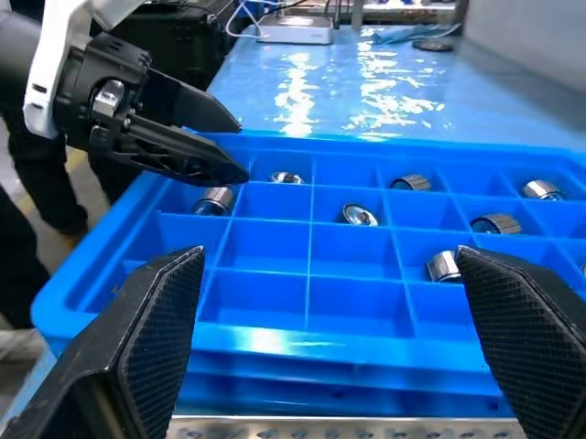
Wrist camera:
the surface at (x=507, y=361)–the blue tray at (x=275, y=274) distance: 5.0 inches
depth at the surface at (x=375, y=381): 5.8 inches
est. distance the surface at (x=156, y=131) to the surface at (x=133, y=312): 5.4 inches
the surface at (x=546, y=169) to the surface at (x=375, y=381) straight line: 9.7 inches
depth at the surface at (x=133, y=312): 2.6 inches
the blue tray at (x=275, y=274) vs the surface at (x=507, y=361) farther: The blue tray at (x=275, y=274)
